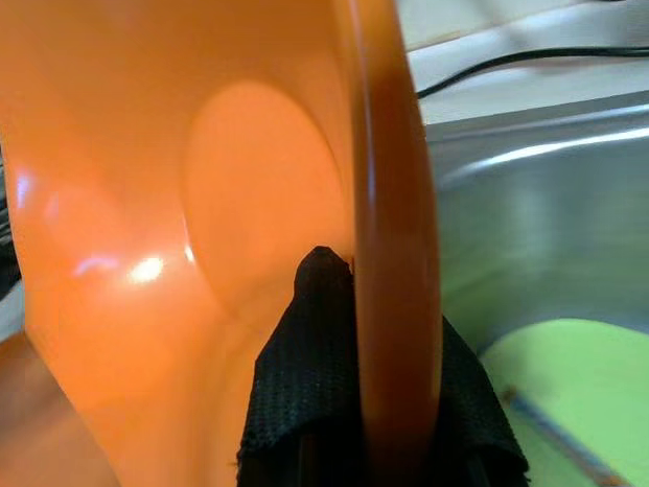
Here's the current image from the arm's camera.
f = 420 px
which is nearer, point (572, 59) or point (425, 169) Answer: point (425, 169)
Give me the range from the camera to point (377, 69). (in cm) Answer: 6.0 centimeters
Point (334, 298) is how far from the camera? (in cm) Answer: 7.1 centimeters
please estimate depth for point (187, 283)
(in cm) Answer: 18.1 centimeters
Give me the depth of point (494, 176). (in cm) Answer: 25.2 centimeters
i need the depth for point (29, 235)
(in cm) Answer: 18.4 centimeters
